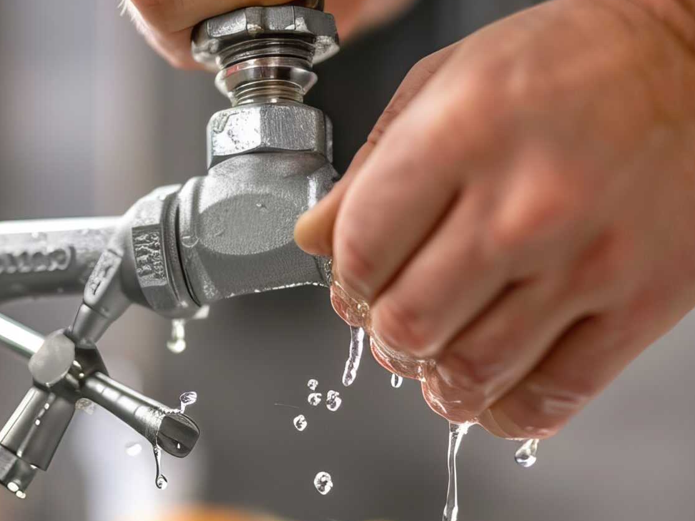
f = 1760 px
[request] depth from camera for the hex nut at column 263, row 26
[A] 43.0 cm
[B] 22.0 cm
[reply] [A] 43.0 cm
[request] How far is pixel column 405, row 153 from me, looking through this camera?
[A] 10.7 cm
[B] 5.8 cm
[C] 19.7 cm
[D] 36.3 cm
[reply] [D] 36.3 cm
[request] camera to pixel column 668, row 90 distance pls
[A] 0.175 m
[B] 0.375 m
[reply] [B] 0.375 m
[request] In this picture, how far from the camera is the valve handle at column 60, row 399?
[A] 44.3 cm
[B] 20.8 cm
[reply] [A] 44.3 cm
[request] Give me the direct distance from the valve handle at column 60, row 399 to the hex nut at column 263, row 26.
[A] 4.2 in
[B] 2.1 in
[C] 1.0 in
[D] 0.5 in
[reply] [A] 4.2 in
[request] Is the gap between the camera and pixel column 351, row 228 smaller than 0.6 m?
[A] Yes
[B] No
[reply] [A] Yes
